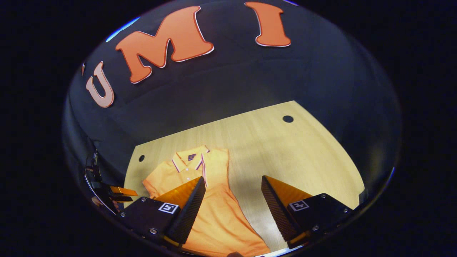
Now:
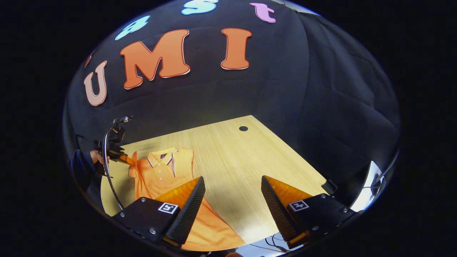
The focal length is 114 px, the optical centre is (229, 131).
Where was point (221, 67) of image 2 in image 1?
[257, 43]
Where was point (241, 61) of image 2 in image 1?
[281, 38]
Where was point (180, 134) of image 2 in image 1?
[211, 126]
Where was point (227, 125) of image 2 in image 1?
[268, 114]
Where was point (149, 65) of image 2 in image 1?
[155, 50]
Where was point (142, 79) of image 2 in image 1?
[151, 68]
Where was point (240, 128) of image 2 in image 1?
[283, 119]
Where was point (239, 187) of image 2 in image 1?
hidden
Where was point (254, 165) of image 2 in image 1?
[302, 172]
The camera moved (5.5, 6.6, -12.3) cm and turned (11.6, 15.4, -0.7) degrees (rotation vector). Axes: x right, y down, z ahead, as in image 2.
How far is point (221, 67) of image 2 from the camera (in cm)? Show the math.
Match in image 1: (257, 43)
Lens distortion: too large to triangulate
Estimated depth: about 49.6 cm
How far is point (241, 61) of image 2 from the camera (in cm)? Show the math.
Match in image 1: (281, 38)
Lens distortion: too large to triangulate
Estimated depth: about 50.4 cm
